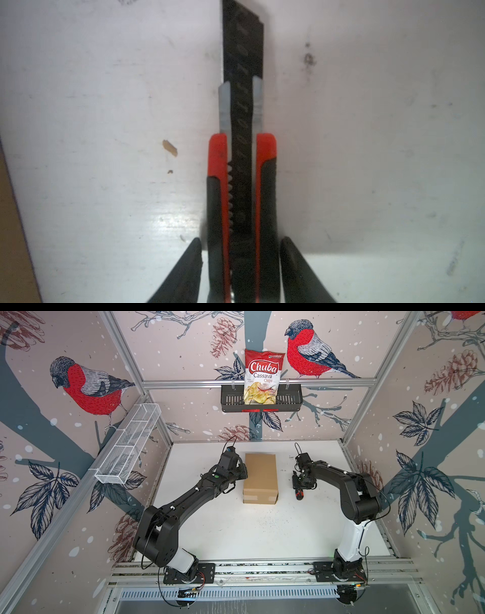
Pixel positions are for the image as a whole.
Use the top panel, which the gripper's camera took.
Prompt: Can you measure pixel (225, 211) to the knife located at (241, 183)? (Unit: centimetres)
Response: approx 1.4 centimetres

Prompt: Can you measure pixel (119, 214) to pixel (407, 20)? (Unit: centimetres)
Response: approx 16.4 centimetres

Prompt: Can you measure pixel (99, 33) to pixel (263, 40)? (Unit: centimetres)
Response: approx 7.4 centimetres

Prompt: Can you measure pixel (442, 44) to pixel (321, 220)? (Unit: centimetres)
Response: approx 9.1 centimetres

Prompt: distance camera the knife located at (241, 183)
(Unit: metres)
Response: About 0.078 metres.

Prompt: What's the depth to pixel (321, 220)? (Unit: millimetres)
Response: Approximately 92 millimetres.

